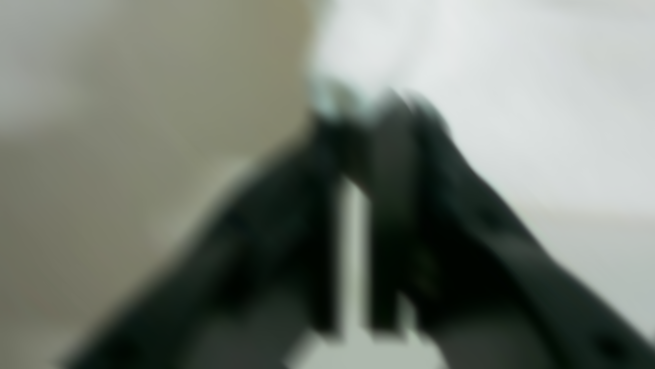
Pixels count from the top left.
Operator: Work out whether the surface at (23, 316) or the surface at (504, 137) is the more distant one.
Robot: The surface at (23, 316).
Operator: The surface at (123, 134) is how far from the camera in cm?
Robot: About 21.8 centimeters.
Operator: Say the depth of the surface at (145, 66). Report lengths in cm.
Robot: About 21.0 centimeters.
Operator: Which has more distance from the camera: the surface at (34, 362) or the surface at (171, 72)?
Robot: The surface at (34, 362).
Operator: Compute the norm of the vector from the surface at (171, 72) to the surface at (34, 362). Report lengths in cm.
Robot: About 13.6 centimeters.
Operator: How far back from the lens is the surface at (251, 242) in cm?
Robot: About 8.1 centimeters.
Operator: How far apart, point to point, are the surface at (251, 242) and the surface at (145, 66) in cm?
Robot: About 15.0 centimeters.
